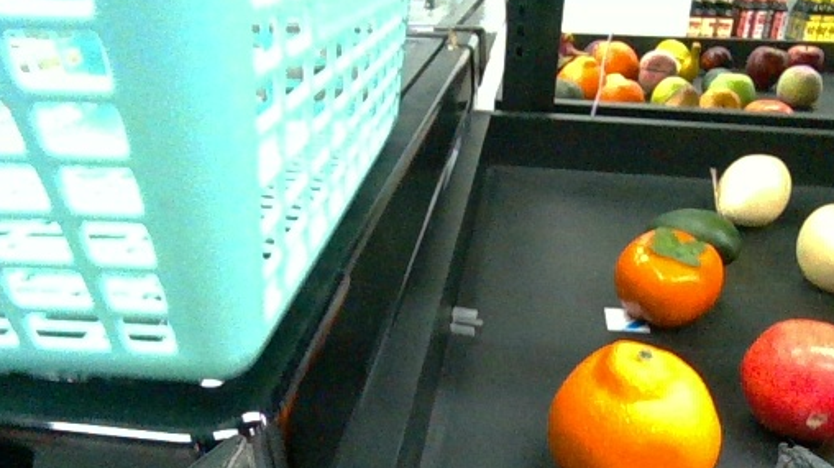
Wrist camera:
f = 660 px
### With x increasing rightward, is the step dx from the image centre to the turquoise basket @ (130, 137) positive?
No

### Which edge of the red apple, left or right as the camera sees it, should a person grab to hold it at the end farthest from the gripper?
Right

